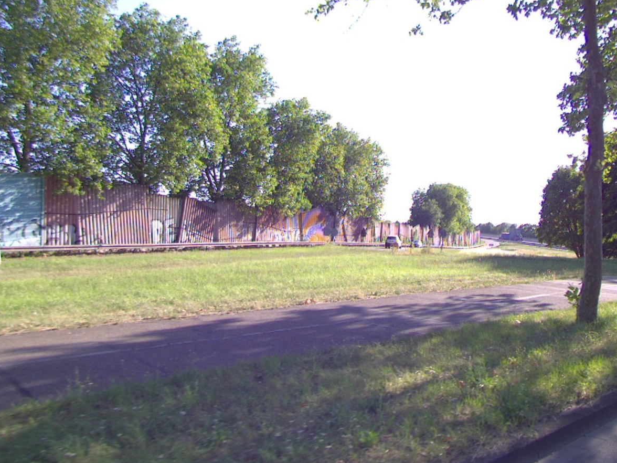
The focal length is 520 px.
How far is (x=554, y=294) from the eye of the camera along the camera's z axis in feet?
43.5

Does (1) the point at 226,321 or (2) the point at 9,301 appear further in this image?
(2) the point at 9,301

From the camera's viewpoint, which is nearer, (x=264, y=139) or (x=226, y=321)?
(x=226, y=321)

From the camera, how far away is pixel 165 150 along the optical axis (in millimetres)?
42254

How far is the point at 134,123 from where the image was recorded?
40.9 metres

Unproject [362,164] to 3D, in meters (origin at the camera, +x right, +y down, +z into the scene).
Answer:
(7.51, -9.03, 72.31)

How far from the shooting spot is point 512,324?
8.14 m

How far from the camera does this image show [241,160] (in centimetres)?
4856

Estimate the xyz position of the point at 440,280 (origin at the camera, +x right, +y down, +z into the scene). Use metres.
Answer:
(4.28, 1.53, 16.56)

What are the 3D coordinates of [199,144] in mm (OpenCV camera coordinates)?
(-8893, -6874, 43425)

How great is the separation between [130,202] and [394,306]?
104 ft

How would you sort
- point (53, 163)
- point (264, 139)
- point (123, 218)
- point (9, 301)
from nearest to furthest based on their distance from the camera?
point (9, 301), point (53, 163), point (123, 218), point (264, 139)

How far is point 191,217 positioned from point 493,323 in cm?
3905

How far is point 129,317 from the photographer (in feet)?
29.4

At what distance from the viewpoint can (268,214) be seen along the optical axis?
186 feet

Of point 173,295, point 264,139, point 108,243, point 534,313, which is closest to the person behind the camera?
point 534,313

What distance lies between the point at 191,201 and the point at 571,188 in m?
56.7

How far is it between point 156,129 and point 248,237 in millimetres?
16335

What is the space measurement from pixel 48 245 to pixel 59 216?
270 cm

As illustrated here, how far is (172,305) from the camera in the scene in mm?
10370

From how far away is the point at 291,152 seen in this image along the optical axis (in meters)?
55.5

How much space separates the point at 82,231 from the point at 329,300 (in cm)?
2824

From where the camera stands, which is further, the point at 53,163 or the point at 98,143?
the point at 98,143
